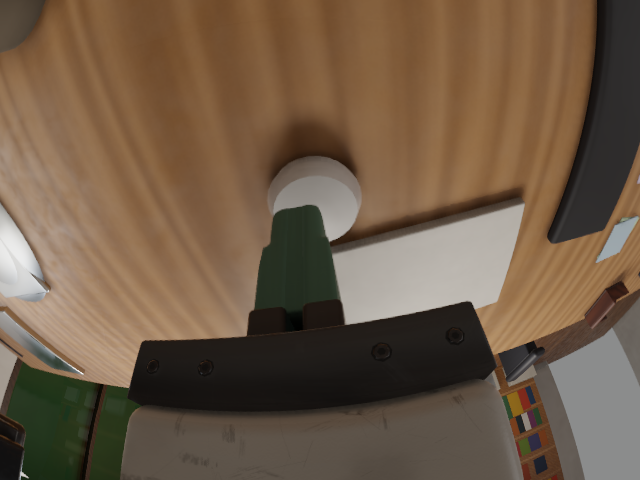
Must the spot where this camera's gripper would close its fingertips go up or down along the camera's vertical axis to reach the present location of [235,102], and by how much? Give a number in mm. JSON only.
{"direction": "up", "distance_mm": 113}

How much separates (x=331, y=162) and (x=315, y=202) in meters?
0.038

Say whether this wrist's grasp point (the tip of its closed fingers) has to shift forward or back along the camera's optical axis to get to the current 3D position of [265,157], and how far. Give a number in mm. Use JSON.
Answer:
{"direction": "forward", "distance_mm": 114}

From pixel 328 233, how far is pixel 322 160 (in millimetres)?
67

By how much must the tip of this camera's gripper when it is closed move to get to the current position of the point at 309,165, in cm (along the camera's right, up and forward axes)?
(-0.2, 6.2, 10.2)

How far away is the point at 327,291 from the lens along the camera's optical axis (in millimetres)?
83

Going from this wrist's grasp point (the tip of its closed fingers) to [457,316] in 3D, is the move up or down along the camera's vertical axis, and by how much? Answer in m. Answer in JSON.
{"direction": "down", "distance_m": 0.019}

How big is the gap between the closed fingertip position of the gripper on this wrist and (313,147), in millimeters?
137

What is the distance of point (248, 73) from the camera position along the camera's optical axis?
0.632 feet

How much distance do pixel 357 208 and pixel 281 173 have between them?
0.074 meters

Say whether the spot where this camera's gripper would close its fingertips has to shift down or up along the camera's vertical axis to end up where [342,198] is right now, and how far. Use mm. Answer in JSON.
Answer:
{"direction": "up", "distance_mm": 35}

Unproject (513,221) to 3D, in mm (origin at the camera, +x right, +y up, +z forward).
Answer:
(241, 23, 296)

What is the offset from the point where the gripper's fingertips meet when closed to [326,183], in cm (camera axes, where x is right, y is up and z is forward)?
(1.3, 4.6, 10.0)

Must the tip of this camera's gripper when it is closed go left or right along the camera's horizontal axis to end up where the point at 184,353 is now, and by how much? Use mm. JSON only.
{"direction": "left", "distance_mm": 29}

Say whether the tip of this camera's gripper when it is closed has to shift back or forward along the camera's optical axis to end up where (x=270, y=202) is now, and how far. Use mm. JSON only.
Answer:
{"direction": "forward", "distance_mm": 122}

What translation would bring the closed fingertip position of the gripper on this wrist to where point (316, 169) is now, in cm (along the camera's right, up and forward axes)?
(0.4, 5.8, 10.0)

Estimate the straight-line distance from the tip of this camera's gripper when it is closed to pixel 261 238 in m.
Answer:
0.188

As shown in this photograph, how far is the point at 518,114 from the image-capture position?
0.217 metres

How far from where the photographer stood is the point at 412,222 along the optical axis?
30.7cm

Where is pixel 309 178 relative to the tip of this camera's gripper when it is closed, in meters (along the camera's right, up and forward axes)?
(-0.001, 0.050, 0.097)
